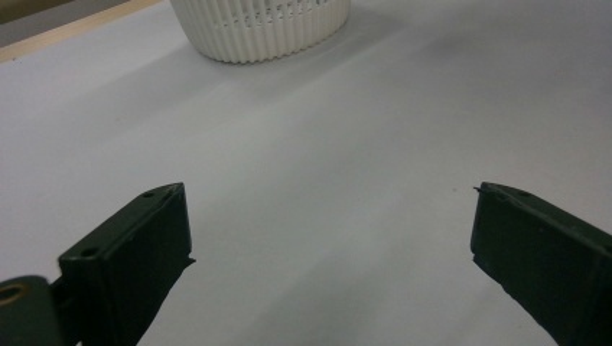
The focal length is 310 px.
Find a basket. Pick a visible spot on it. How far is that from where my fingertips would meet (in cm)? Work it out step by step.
Where the fingertips would meet: at (332, 193), depth ≈ 11.4 cm
Basket: at (267, 28), depth ≈ 23.9 cm
Ahead = object depth - fingertip depth = 23.9 - 11.4 = 12.5 cm
Right of the fingertips ≈ -3.9 cm
Down from the fingertips ≈ -11.9 cm
Total distance = sqrt(ahead^2 + right^2 + down^2) = sqrt(12.5^2 + (-3.9)^2 + (-11.9)^2) = 17.7 cm
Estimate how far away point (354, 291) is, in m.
0.142
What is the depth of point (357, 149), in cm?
19.5
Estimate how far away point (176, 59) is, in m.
0.281
